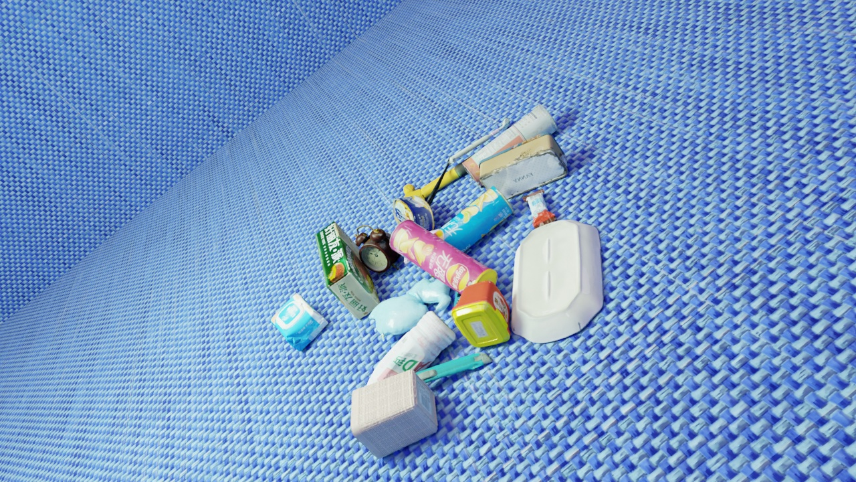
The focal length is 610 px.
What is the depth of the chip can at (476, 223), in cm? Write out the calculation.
Edges: (446, 242), (505, 199)
Physical size across the line of sight ≈ 14.6 cm
Size in the image = √((505 - 446)² + (242 - 199)²) = 73 px
Depth = focal length × physical size / size in the image = 610 × 14.6 / 73 = 122.0 cm
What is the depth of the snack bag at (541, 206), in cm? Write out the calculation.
Edges: (533, 192), (545, 224)
Physical size across the line of sight ≈ 6.6 cm
Size in the image = √((545 - 533)² + (224 - 192)²) = 34 px
Depth = focal length × physical size / size in the image = 610 × 6.6 / 34 = 118.4 cm
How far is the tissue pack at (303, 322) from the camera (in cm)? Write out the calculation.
Edges: (282, 305), (314, 338)
Physical size across the line of sight ≈ 10.3 cm
Size in the image = √((314 - 282)² + (338 - 305)²) = 46 px
Depth = focal length × physical size / size in the image = 610 × 10.3 / 46 = 136.6 cm
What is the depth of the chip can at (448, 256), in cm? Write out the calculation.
Edges: (398, 224), (495, 282)
Physical size across the line of sight ≈ 20.8 cm
Size in the image = √((495 - 398)² + (282 - 224)²) = 113 px
Depth = focal length × physical size / size in the image = 610 × 20.8 / 113 = 112.3 cm
